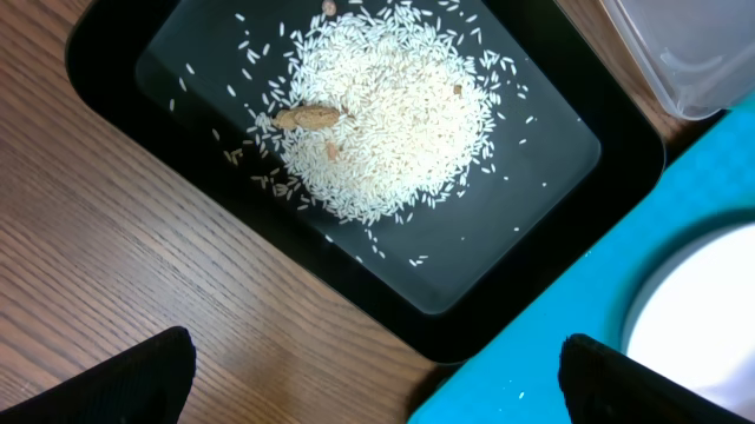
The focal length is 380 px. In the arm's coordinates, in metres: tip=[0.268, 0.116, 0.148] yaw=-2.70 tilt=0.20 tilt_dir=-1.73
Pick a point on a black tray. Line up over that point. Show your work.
Black tray: pixel (446, 323)
Going straight down, the gripper lands at: (349, 198)
Gap right in the image ≈ 0.066 m
Gap up in the image ≈ -0.091 m
Image right, in the arm's axes = (cos(yaw), sin(yaw)) = (cos(-2.70), sin(-2.70)) = (-0.904, -0.427)
Image up, in the arm's axes = (-sin(yaw), cos(yaw)) = (0.427, -0.904)
Move = gap right × image right + gap up × image up = 0.066 × (-0.904, -0.427) + (-0.091) × (0.427, -0.904) = (-0.099, 0.054) m
Target = tip + move = (0.268, 0.116) + (-0.099, 0.054) = (0.169, 0.170) m
Length of the move = √((-0.099)² + 0.054²) = 0.113 m
Lined up before moving (within 0.02 m)? 0.113 ≥ 0.02, so no
